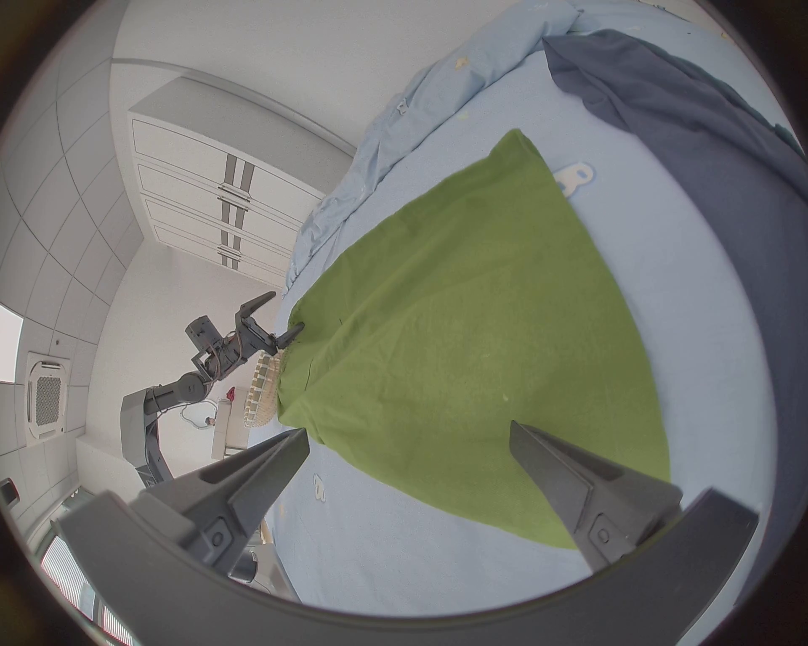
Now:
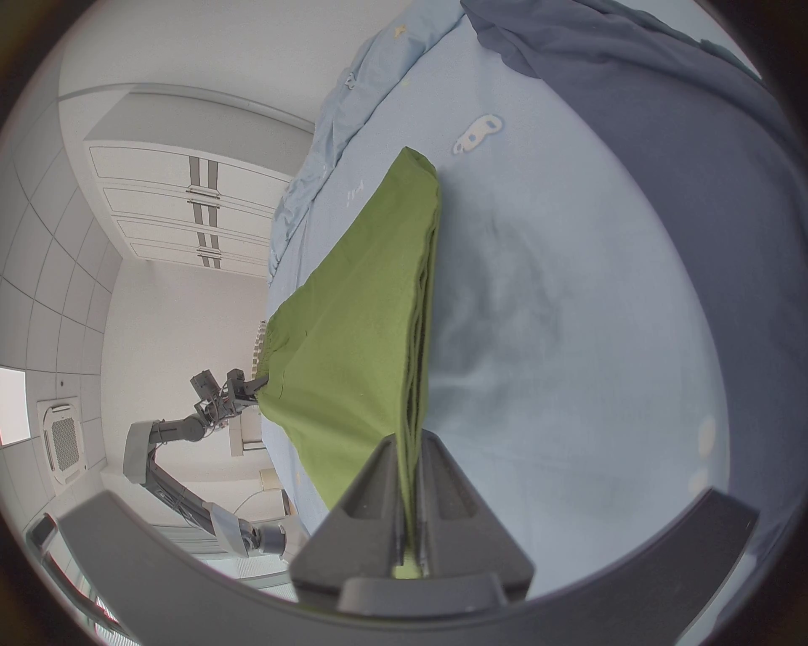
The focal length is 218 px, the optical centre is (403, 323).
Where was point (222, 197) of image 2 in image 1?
[252, 200]
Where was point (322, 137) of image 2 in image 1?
[365, 157]
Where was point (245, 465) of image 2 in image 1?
hidden
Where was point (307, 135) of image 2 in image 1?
[347, 157]
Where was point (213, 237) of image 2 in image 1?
[236, 239]
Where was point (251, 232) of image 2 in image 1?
[274, 241]
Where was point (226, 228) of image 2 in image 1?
[251, 232]
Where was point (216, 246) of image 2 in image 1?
[238, 247]
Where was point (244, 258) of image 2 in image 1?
[263, 265]
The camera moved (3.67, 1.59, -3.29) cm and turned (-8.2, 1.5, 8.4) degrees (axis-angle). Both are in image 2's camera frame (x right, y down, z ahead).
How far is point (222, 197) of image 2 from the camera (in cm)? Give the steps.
In image 1: (252, 200)
Lens distortion: too large to triangulate
Depth: about 103.2 cm
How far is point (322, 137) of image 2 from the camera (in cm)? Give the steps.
In image 1: (365, 157)
Lens distortion: too large to triangulate
Depth: about 44.8 cm
